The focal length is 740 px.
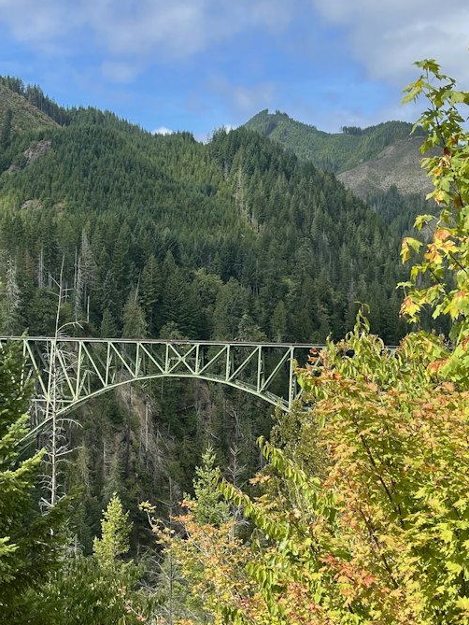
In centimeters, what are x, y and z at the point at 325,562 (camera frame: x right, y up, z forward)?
(45, -127, 382)

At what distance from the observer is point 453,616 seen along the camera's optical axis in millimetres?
3331

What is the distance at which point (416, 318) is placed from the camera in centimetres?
450

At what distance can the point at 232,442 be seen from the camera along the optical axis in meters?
78.9

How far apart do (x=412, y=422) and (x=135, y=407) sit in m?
75.9

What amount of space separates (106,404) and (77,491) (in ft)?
220

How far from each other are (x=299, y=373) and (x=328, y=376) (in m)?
0.29

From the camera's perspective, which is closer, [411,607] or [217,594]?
[411,607]

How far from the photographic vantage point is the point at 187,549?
322 inches

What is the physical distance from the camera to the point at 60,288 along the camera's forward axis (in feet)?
237

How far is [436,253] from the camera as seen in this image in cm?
434

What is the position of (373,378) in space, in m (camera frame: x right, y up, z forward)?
(0.86, -0.42, 4.76)

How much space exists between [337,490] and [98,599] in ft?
48.6

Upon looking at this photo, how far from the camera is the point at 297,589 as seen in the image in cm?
394

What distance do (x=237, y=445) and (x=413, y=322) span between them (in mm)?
73580

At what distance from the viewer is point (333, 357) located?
13.9ft

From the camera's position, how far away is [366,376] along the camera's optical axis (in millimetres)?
4491

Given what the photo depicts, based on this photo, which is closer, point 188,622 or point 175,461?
point 188,622

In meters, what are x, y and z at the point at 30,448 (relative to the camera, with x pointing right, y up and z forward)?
(-14.58, -9.74, 51.54)

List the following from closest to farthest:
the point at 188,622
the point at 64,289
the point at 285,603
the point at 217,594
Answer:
the point at 285,603 → the point at 217,594 → the point at 188,622 → the point at 64,289

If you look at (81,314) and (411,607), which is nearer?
(411,607)

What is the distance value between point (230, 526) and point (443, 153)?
3.83m

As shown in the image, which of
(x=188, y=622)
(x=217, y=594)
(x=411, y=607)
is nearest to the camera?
(x=411, y=607)
